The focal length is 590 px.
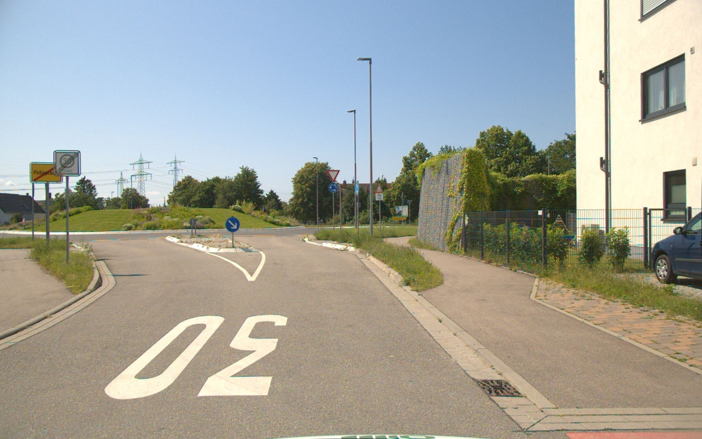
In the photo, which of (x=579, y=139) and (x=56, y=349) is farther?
(x=579, y=139)

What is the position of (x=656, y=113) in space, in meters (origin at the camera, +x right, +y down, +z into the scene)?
(8.55, -2.77, 16.86)

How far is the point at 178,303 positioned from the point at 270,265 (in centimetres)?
701

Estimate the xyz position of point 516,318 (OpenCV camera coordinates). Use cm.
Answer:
(233, 143, 862)

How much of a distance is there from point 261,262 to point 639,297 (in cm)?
1109

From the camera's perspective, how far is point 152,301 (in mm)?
10914

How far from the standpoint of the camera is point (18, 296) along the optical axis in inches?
476

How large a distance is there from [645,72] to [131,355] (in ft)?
53.5

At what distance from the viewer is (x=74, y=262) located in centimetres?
1684

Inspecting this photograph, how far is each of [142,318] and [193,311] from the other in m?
0.84

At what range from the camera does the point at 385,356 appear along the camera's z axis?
21.4ft

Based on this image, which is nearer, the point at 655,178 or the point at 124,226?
the point at 655,178

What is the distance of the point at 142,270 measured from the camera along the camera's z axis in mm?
17109

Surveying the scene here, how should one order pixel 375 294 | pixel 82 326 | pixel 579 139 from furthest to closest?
pixel 579 139 → pixel 375 294 → pixel 82 326

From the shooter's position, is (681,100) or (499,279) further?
(681,100)

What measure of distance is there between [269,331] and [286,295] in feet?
11.0

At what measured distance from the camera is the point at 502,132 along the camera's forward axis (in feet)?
246

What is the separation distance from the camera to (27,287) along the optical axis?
1338 cm

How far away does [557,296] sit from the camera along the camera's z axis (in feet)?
35.0

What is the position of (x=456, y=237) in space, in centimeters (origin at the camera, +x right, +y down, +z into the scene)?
(379, 78, 2242)

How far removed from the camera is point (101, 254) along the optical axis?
2440 centimetres

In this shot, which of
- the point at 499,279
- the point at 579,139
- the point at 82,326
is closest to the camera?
the point at 82,326

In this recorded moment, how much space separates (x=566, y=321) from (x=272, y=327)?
4.21 m
